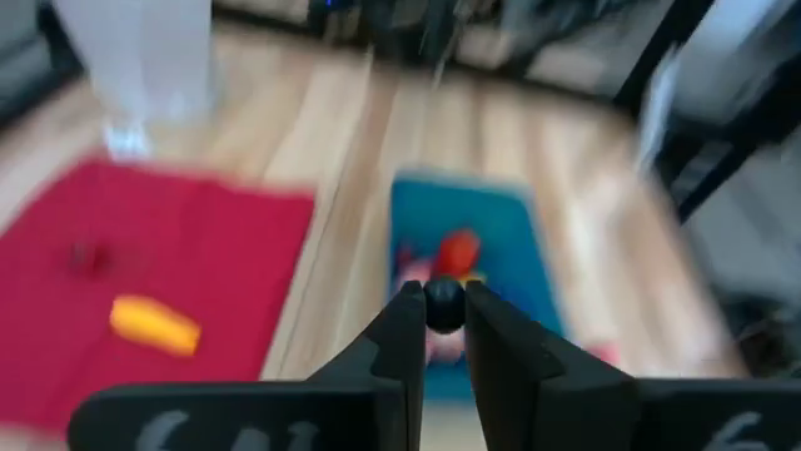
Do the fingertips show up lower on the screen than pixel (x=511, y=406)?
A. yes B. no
B.
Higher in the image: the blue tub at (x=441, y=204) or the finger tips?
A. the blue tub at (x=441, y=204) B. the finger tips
A.
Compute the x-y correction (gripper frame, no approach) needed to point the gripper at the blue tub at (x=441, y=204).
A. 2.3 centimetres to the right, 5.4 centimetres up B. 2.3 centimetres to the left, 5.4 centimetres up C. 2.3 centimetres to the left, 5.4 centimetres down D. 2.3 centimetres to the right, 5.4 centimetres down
D.
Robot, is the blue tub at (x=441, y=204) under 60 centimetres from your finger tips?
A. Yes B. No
A.
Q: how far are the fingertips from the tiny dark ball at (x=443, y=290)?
0.5 centimetres.
